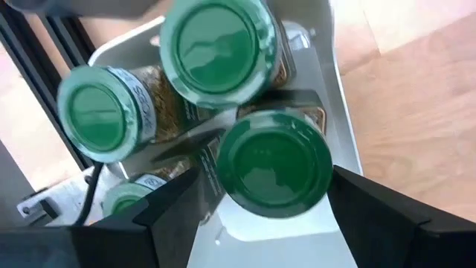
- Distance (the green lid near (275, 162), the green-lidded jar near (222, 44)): 4 cm
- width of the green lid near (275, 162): 4 cm
